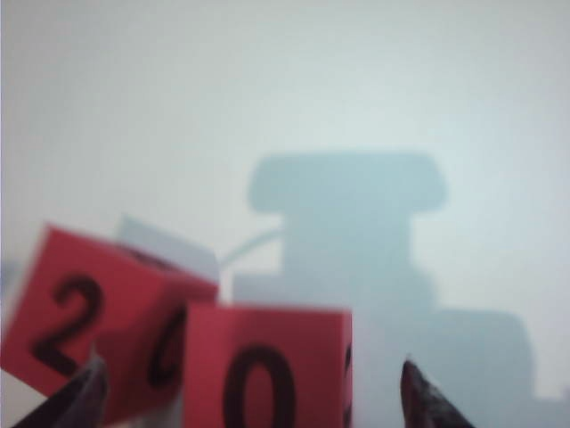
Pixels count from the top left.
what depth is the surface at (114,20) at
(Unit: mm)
223 mm
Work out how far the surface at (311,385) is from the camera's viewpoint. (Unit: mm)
119 mm
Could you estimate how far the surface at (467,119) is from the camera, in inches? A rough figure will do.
7 in
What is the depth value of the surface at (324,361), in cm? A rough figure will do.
12 cm
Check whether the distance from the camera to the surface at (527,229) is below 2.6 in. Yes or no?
No
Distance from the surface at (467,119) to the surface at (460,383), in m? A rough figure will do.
0.11 m
